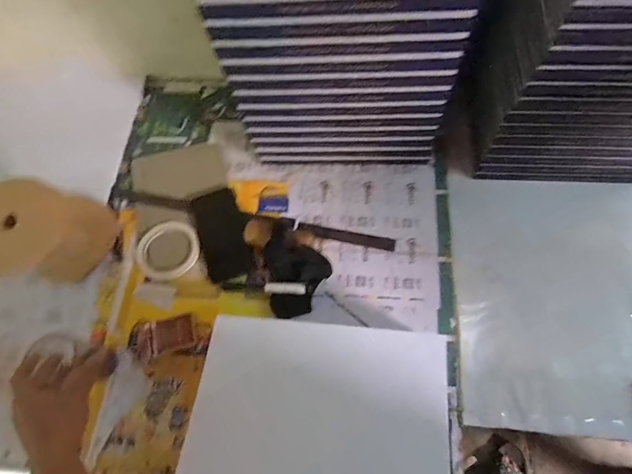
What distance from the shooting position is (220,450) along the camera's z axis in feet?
1.414

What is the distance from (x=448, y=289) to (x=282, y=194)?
0.320 m

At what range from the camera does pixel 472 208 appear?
28.84 inches

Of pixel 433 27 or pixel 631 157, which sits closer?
pixel 433 27

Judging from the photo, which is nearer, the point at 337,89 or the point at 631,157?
the point at 337,89

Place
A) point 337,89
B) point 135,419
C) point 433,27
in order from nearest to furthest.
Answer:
point 433,27 → point 337,89 → point 135,419

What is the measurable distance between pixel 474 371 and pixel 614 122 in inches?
16.64

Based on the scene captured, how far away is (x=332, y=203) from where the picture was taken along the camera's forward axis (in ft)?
2.064

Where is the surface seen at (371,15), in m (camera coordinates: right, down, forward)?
(0.061, -0.238, 0.387)

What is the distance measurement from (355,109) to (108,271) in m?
0.474

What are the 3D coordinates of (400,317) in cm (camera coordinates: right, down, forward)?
(12.9, 12.2, 54.4)

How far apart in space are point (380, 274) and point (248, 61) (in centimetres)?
35.3

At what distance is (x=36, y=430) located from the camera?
432 millimetres

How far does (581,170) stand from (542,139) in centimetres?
12.5

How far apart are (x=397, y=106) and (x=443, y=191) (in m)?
0.180

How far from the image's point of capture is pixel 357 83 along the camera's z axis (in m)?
0.481

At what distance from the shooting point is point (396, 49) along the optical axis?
1.413 ft

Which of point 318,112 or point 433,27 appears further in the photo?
point 318,112

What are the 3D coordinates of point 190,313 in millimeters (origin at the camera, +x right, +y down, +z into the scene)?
(-189, 117, 579)

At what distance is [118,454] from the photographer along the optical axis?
1.728 feet

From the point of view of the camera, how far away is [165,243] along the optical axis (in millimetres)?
629

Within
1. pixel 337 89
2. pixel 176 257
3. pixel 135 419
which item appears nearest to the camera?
pixel 337 89

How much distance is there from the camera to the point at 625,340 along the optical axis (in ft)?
1.782
